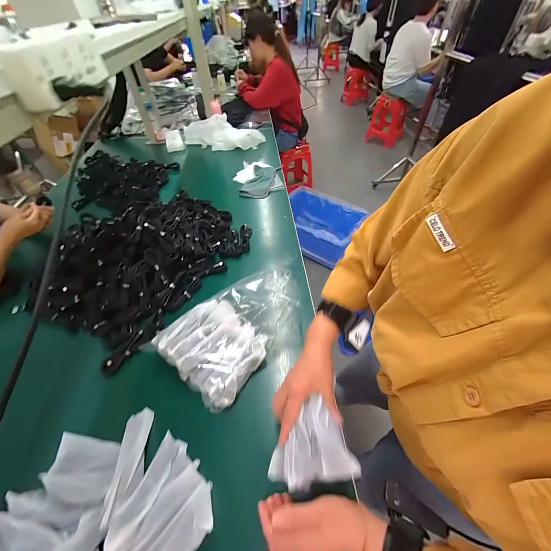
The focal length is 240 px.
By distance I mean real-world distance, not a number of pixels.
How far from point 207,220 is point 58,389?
581 millimetres

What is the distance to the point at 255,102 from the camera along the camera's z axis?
63.05 inches

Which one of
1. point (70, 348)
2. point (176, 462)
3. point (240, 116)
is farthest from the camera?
point (240, 116)

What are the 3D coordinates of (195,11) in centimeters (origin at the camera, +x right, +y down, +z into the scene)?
(-35.8, -117.5, 108.0)

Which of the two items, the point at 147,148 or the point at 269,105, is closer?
the point at 147,148

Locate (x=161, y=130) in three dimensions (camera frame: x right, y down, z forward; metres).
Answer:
(-0.622, -0.790, 1.322)

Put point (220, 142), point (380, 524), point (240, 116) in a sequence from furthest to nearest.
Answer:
point (240, 116) → point (220, 142) → point (380, 524)

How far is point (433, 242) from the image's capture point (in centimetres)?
19.9

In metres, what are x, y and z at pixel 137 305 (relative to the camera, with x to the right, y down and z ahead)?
(-0.343, 0.076, 0.603)

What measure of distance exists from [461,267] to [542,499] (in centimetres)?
14.7

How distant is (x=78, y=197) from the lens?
3.082 ft

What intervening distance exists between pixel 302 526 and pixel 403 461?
0.270 meters

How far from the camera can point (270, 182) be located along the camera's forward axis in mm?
1007

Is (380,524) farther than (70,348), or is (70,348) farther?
(70,348)

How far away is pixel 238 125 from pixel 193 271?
4.199 ft

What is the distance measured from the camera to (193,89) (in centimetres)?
195.2

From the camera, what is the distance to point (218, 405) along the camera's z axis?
0.454m

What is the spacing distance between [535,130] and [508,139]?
12mm

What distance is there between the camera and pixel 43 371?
553 millimetres

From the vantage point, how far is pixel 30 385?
1.748 ft

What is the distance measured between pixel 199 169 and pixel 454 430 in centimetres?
135.2

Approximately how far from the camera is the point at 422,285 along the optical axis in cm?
21.1

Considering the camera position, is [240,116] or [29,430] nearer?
[29,430]
